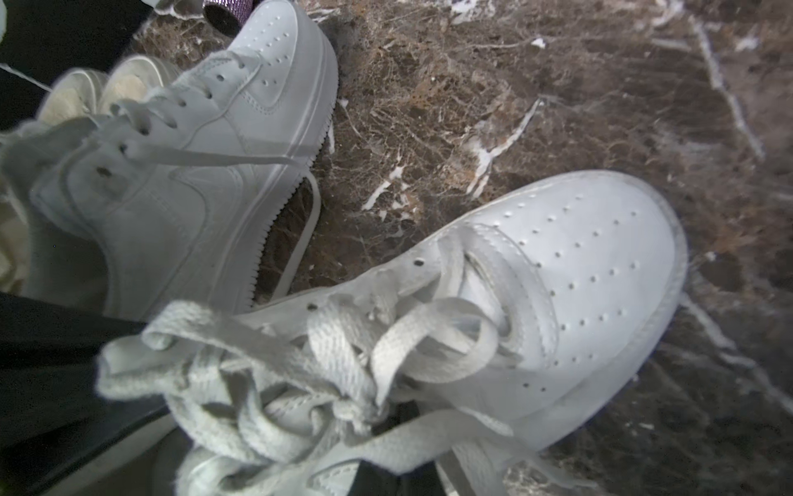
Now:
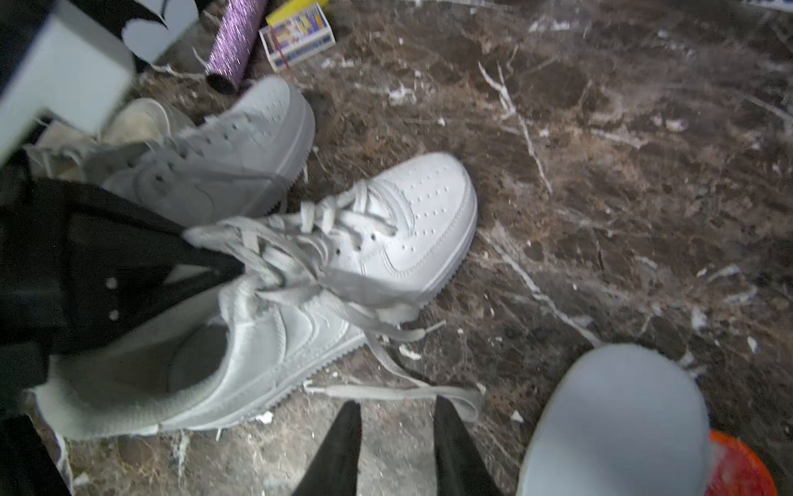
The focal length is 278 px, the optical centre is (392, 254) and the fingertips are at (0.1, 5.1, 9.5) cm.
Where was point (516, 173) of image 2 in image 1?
[685, 125]
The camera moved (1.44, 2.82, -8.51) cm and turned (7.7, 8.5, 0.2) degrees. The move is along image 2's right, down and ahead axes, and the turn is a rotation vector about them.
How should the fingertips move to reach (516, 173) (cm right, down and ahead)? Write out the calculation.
Same point in image 1: (685, 125)
Lens distortion: small
Without the rotation = (685, 125) rotated by (-7.7, -8.5, -0.2) degrees = (598, 180)
Disparity in x = 598 - 516 = 82 px
Pixels from centre = 598 - 392 = 206 px
Depth = (focal length * move right - pixels from centre * move ahead) / disparity = (278 * 1.44 - 206 * (-8.51)) / 82 = (400.32 - (-1753.06)) / 82 = 2153.38 / 82 = 26.3 cm
Right of the camera: about 11.7 cm
Down from the camera: about -7.1 cm
Offset = (right, down, depth) - fingertips = (11.7, -7.1, 26.3) - (0.1, 5.1, 9.5) = (11.6, -12.2, 16.8) cm
Between the fingers? no
